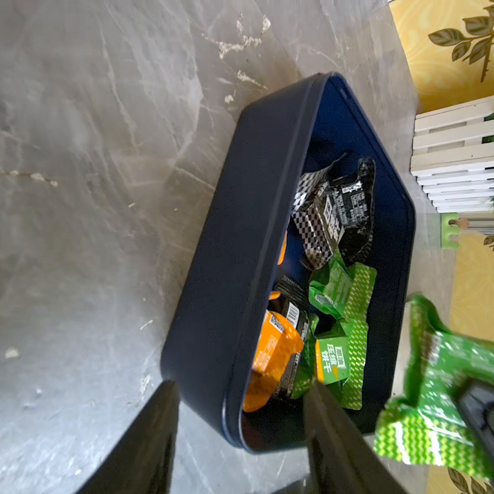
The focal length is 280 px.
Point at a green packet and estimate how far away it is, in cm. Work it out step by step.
Pixel: (423, 435)
Opposite edges: (429, 464), (471, 338)
Size in the image = √((471 − 429)² + (464 − 338)²) = 133 px
True size ≈ 6.9 cm
Depth = focal length × true size ÷ size in the image = 280 × 6.9 ÷ 133 = 14.5 cm
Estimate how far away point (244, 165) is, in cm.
15.8
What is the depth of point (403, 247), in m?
0.26
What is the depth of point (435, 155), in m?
0.41
